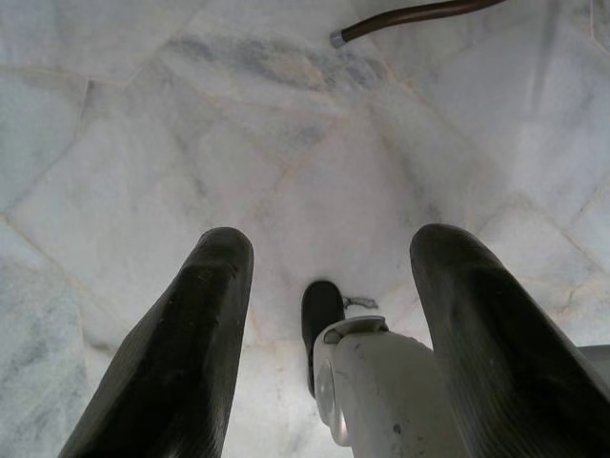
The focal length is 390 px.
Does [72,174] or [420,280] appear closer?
[420,280]

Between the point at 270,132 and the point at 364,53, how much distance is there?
0.21 metres

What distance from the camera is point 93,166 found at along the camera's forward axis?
2.170ft

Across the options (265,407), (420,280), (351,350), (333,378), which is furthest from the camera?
(265,407)

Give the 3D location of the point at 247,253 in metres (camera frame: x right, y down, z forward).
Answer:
(-0.014, 0.006, 0.094)

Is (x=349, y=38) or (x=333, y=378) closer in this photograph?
(x=333, y=378)

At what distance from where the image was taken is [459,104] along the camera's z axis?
67.4 cm

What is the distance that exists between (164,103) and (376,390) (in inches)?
24.10

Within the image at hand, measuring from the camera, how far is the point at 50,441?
2.099 feet

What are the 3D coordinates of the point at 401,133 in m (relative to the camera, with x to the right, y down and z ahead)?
(0.162, -0.161, 0.668)

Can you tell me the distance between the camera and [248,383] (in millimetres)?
641

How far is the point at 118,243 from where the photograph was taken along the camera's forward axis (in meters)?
0.65

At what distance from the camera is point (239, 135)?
0.66 metres

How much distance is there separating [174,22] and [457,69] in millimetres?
498

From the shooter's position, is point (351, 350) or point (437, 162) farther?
point (437, 162)

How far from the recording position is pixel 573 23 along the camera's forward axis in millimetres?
695

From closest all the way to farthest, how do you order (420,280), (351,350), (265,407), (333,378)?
1. (420,280)
2. (351,350)
3. (333,378)
4. (265,407)

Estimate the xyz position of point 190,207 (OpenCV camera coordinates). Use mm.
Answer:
(-196, -33, 657)

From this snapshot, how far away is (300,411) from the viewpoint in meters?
0.64

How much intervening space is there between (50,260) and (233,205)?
1.056 ft

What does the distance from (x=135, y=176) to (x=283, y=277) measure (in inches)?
11.89

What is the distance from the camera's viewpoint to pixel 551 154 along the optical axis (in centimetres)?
67.7

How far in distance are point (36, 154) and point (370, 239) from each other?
58.5 cm
